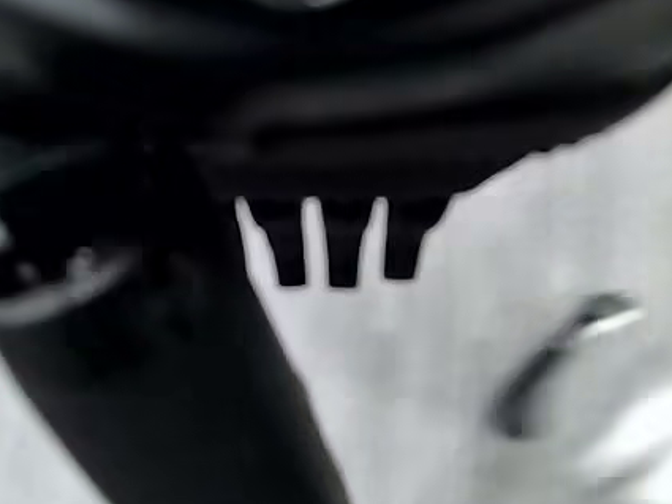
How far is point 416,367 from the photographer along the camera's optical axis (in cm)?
56.5

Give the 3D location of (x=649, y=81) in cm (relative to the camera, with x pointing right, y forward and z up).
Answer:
(4.0, 6.2, 2.2)

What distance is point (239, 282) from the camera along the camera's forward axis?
71 millimetres

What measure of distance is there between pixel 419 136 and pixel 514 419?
0.554 metres

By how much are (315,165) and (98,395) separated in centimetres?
4.2

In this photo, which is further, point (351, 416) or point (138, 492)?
point (351, 416)

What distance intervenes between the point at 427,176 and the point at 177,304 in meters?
0.040

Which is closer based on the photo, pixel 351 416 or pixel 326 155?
pixel 326 155

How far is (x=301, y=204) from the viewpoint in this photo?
0.344ft

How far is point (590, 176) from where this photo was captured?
1.889ft

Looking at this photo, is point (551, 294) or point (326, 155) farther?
point (551, 294)

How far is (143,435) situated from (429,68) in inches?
2.33

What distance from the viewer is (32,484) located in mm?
591

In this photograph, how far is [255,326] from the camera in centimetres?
7.2

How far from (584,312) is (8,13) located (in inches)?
23.72

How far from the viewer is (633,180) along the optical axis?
1.865 ft

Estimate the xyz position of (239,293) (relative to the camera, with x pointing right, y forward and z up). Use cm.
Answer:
(-1.4, 7.0, -0.6)

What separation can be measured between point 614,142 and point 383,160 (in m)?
0.619

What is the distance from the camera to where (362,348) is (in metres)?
0.580

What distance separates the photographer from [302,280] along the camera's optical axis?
0.158 meters

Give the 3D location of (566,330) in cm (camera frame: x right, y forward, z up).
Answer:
(27.0, 54.7, -9.3)
